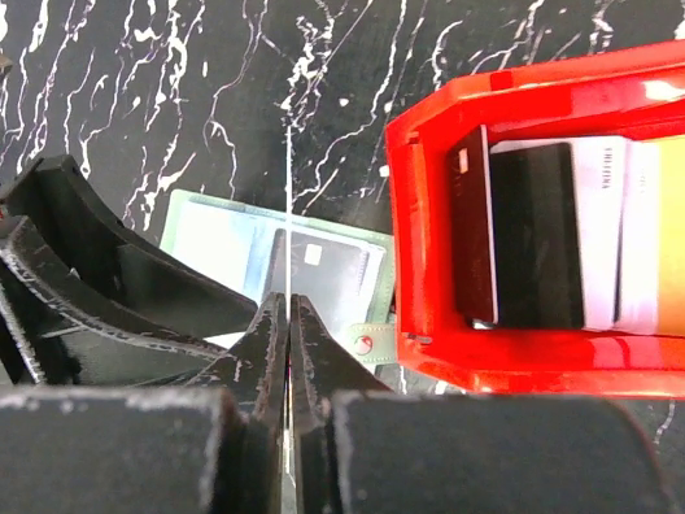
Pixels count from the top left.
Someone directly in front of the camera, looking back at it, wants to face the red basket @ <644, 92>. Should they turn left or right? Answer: left
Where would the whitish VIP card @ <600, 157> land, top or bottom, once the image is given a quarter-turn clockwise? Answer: bottom
